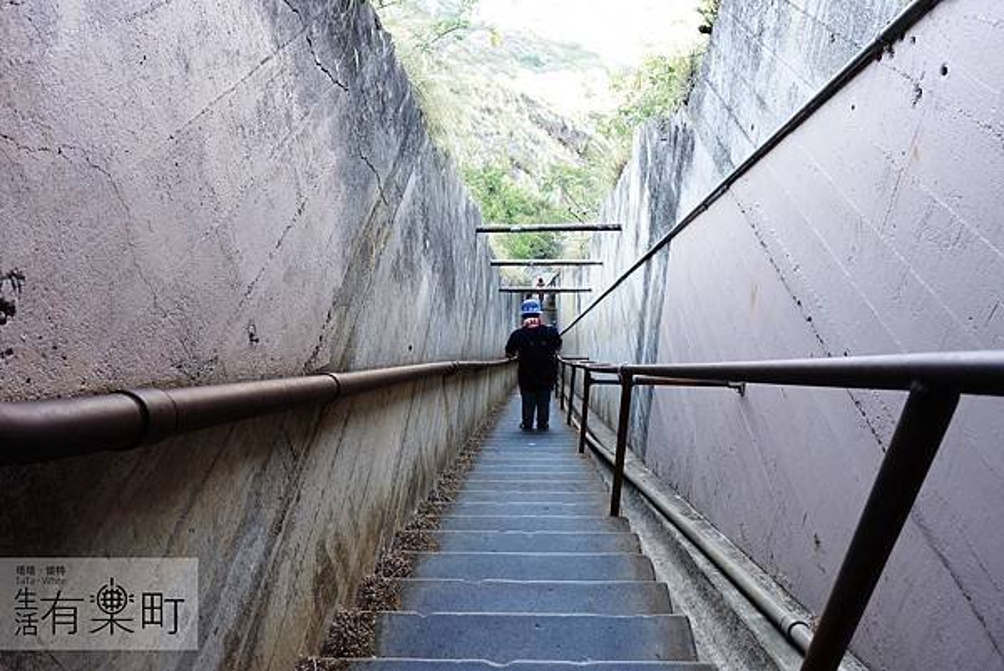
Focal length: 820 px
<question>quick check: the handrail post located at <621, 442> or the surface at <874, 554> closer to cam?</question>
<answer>That would be the surface at <874, 554>.</answer>
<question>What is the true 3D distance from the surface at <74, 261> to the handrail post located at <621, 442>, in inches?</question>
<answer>Close to 123.5 inches.</answer>
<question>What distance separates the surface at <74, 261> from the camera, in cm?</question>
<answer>The surface at <74, 261> sits about 244.6 centimeters away.</answer>
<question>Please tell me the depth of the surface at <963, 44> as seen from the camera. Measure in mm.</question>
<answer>Somewhere near 3040 millimeters.</answer>
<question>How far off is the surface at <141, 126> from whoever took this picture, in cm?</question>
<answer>Maybe 260.8 centimeters.</answer>
